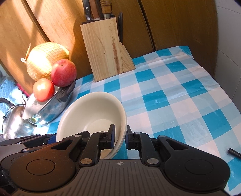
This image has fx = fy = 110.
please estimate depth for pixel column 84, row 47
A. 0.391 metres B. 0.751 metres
A. 0.391 metres
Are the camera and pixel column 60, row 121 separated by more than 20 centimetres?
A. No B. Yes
A. No
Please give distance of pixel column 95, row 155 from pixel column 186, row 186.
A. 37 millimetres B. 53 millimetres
B. 53 millimetres
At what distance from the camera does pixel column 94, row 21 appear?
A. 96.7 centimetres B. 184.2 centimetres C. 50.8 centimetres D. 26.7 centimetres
D. 26.7 centimetres
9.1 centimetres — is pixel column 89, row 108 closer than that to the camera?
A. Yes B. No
B. No
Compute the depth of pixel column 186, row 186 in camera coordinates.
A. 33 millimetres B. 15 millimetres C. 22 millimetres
A. 33 millimetres
